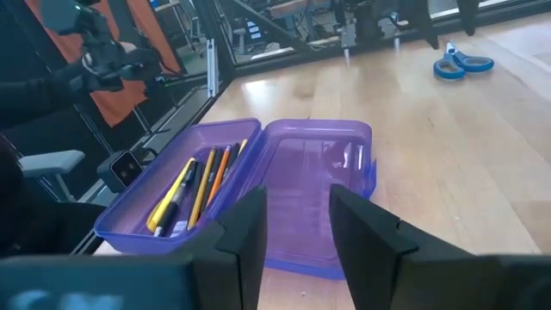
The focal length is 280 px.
quick q: the spot at pixel x=390, y=120 under 10 inches from the cam? Reply YES or NO.
NO
Find the depth of the spot at pixel x=467, y=180. (Unit: inches) A rough figure will do. Tell me briefly.
Estimated at 10 inches.
Between the spot at pixel x=104, y=251 and the spot at pixel x=43, y=146, which is further from where the shot was taken? Tell me briefly.
The spot at pixel x=43, y=146 is farther.
